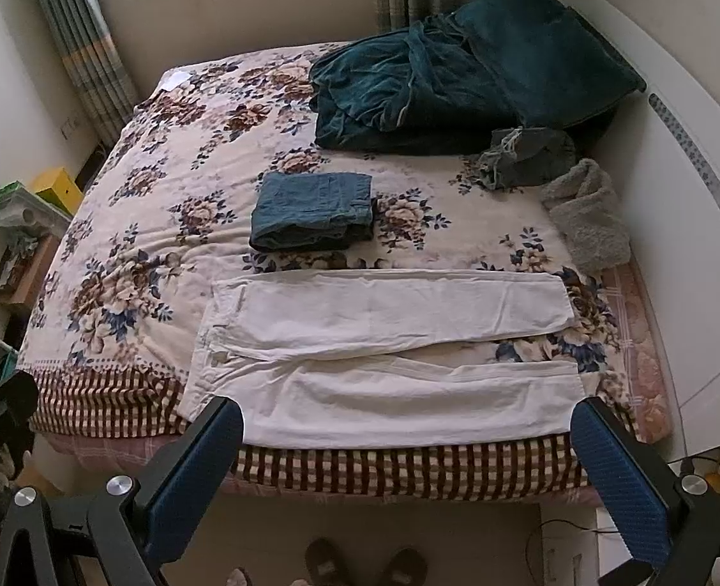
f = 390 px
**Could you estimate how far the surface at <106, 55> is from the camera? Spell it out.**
One hundred eighty centimetres.

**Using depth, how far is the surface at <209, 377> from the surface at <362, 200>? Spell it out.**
Fifty centimetres.

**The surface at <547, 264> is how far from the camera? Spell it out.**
Eighty-four centimetres.

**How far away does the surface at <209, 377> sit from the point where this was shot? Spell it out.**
Seventy-seven centimetres.

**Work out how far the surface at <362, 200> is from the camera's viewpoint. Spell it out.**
Eighty-five centimetres.

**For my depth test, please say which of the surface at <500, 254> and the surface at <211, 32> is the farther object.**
The surface at <211, 32>.

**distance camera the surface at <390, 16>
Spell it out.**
One hundred sixty-four centimetres.

